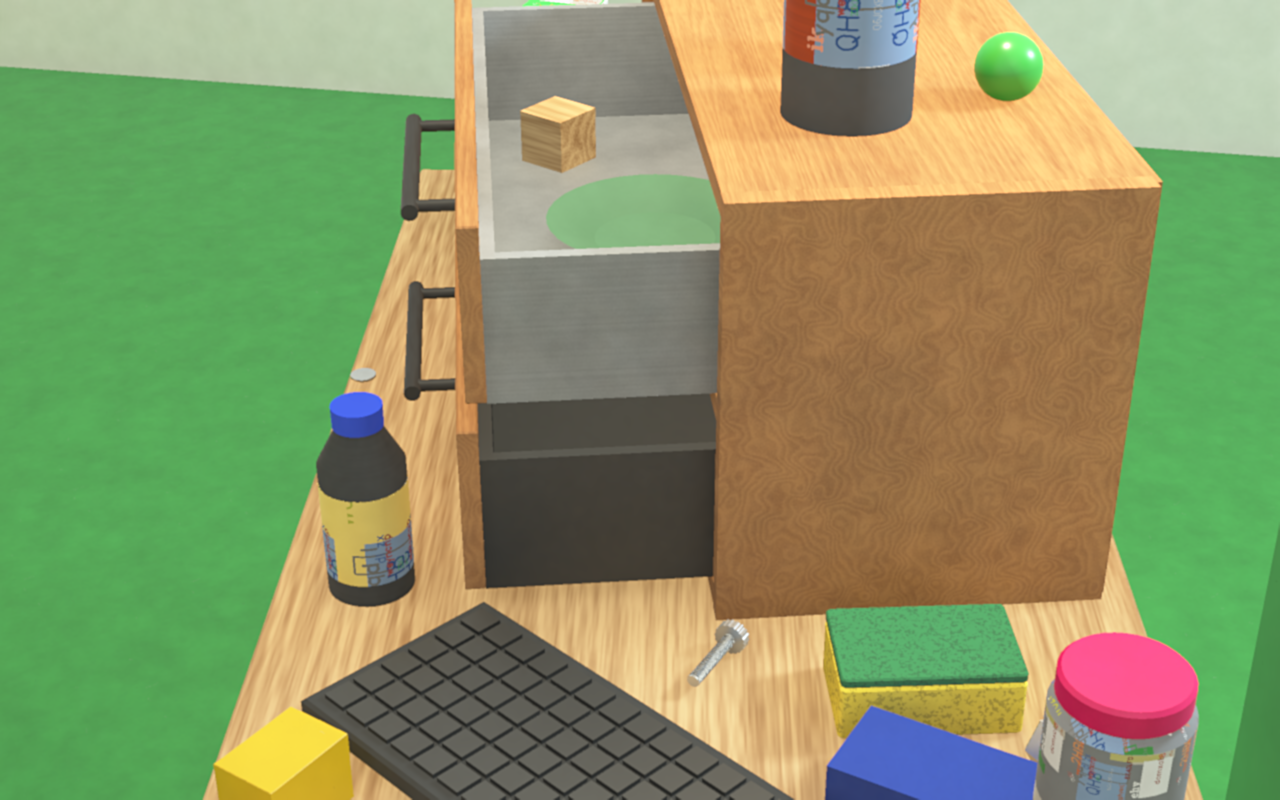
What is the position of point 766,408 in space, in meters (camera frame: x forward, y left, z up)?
(1.021, -0.069, -0.005)

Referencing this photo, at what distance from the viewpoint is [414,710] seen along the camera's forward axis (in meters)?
0.991

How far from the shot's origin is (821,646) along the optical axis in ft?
3.500

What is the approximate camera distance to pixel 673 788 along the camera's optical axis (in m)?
0.937

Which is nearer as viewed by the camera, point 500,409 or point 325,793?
point 325,793

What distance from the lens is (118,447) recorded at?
2.990m

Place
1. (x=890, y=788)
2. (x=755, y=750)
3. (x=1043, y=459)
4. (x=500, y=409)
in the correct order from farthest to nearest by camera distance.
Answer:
(x=500, y=409), (x=1043, y=459), (x=755, y=750), (x=890, y=788)

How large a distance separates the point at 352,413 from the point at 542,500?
0.119m

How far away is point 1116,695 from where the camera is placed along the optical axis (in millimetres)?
810

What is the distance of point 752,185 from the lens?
98.1cm

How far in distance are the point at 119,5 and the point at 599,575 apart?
370.9 centimetres

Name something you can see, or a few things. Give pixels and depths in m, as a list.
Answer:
- plate (637, 213): 1.240 m
- bottle (365, 505): 1.067 m

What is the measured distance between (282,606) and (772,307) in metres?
0.348

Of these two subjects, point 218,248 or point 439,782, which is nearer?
point 439,782

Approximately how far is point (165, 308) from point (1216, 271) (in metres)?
1.974

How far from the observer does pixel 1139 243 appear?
99.2cm

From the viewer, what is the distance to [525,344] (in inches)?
39.99

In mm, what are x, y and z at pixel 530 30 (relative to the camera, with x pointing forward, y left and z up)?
(1370, 81, 272)
